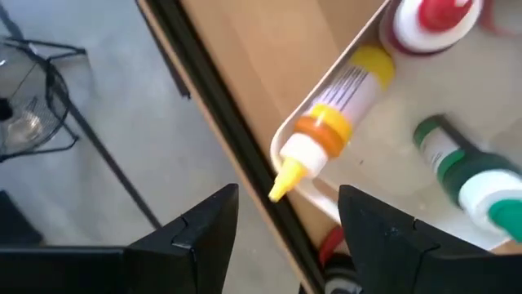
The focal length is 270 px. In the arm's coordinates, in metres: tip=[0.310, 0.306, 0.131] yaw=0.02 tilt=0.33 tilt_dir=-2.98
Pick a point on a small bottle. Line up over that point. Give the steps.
Small bottle: pixel (327, 122)
Where the gripper would land: (307, 153)
Gap right in the picture ≈ 0.008 m
Gap up in the picture ≈ 0.015 m
Picture right, in the arm's axes = (cos(yaw), sin(yaw)) = (cos(0.02), sin(0.02)) = (1.000, 0.020)
Picture up, in the arm's axes = (-sin(yaw), cos(yaw)) = (-0.020, 1.000)
Move = gap right × picture right + gap up × picture up = 0.008 × (1.000, 0.020) + 0.015 × (-0.020, 1.000) = (0.008, 0.015) m
Target = tip + move = (0.310, 0.306) + (0.008, 0.015) = (0.318, 0.321) m
Length of the move = √(0.008² + 0.015²) = 0.017 m
Lined up before the move (within 0.02 m)? 0.017 < 0.02, so yes
